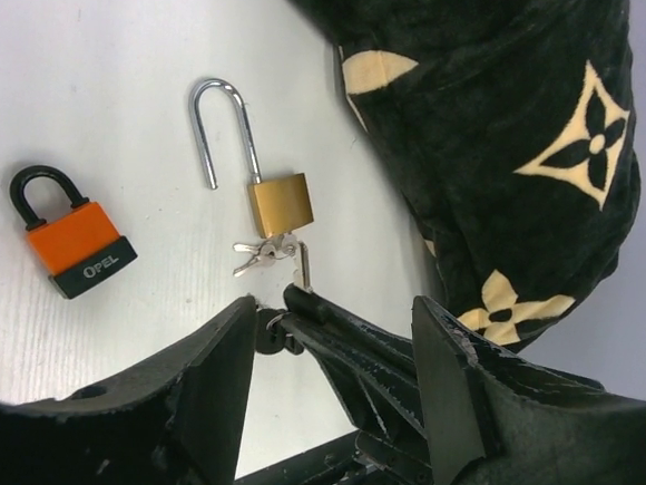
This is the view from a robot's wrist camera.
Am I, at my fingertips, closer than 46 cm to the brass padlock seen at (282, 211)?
Yes.
